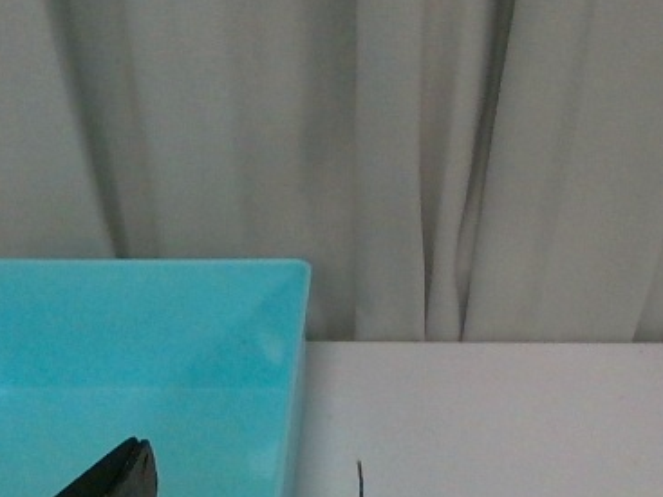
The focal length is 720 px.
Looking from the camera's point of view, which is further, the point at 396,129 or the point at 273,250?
the point at 273,250

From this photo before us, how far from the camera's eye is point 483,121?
47.3 centimetres

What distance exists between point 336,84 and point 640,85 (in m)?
0.19

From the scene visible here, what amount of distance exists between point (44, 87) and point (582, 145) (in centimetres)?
33.6

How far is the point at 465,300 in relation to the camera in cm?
54.3

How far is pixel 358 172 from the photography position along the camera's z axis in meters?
0.48

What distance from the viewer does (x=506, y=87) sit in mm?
444

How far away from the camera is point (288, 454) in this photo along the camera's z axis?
0.34m

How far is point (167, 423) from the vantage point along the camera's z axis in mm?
478

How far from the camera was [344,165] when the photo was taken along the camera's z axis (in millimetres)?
497

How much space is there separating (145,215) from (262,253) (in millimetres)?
86

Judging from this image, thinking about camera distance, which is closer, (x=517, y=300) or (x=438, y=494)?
(x=438, y=494)

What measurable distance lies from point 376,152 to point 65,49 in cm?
19.8

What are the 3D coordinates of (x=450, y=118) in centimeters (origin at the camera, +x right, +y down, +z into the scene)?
(7.6, -8.2, 46.0)

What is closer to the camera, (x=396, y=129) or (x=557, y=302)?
(x=396, y=129)

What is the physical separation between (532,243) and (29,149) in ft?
1.11

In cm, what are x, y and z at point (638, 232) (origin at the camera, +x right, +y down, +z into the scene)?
(21.3, -1.1, 49.0)

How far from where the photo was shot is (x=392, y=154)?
1.516 feet

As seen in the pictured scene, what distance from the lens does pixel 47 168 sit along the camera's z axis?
48.1cm

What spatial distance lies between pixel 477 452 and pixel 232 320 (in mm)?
182

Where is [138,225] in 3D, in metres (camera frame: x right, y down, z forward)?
(-0.137, -0.016, 0.522)
